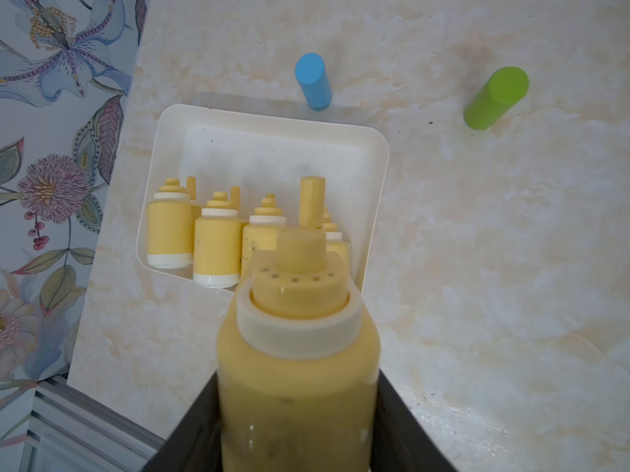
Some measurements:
Please tell me whether the green cylinder at column 495, row 97 or the surface at column 258, row 64 is farther from the camera.
=> The surface at column 258, row 64.
How much distance separates the camera from the small blue cylinder at column 313, row 81?
=> 254 millimetres.
Between the surface at column 584, row 77 and the surface at column 93, row 227, which is nearer the lens?
=> The surface at column 584, row 77.
How much distance lies between the small blue cylinder at column 313, row 81 and the green cylinder at column 495, row 97, point to point?
=> 157 millimetres.
How far does the surface at column 367, row 201 lie from the point of view of this shot?
=> 299 millimetres.
What distance separates the surface at column 352, row 64 from the camera?
=> 303 millimetres.
